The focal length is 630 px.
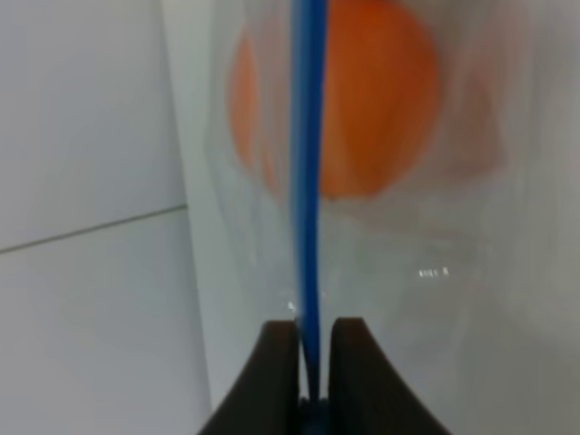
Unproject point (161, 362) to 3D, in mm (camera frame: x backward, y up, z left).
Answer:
(-591, -134, 119)

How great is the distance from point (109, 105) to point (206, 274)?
0.507 feet

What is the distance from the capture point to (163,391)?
1.985 ft

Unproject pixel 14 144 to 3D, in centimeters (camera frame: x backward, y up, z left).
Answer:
(-48.0, 5.5, 20.6)

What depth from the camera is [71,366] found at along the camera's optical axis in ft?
1.818

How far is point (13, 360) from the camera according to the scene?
0.541m

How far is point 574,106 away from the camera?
197 millimetres

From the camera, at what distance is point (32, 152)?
48.6 centimetres

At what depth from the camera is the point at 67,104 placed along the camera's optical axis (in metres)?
0.483

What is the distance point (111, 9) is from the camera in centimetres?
47.3

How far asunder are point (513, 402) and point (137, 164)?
36.6 cm

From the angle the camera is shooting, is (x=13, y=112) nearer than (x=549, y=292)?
No

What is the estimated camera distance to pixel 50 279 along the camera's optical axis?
0.524 meters

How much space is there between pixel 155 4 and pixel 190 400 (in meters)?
0.370

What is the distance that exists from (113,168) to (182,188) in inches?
2.28

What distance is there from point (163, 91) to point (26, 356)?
9.89 inches

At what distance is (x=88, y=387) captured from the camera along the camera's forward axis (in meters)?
0.566

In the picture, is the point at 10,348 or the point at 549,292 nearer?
the point at 549,292

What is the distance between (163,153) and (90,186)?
0.207 feet

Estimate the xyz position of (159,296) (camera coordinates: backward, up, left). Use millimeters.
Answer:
(-567, -71, 116)
